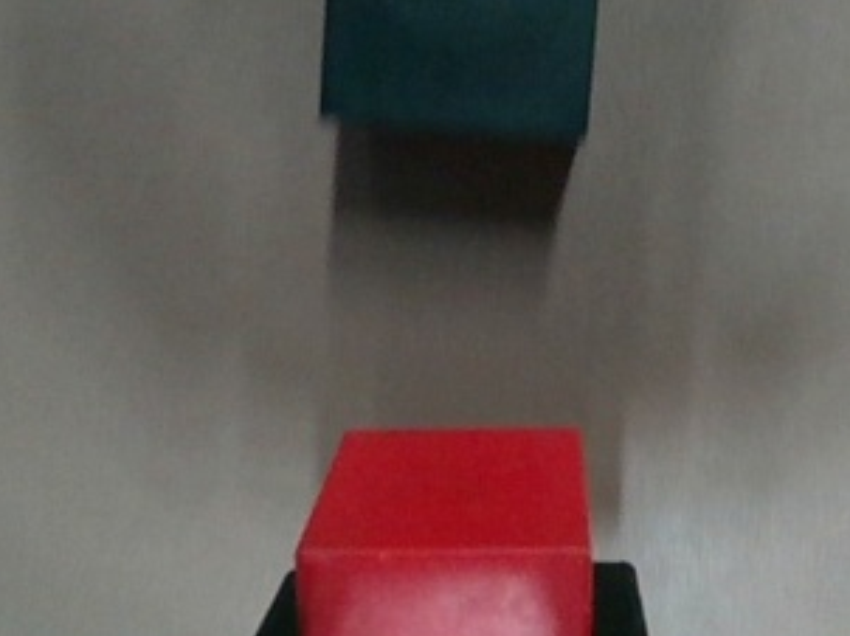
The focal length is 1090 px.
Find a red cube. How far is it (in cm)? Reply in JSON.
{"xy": [446, 552], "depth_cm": 12.6}
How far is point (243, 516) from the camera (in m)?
0.18
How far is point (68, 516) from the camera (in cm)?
18.0
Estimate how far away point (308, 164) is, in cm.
17.3
